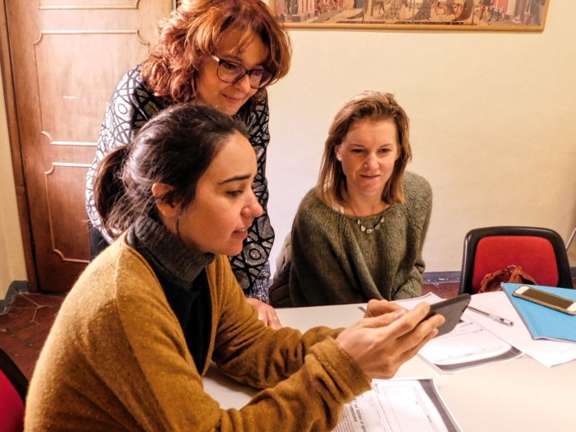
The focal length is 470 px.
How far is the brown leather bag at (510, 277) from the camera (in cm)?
159.4
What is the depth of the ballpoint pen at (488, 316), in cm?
127.5
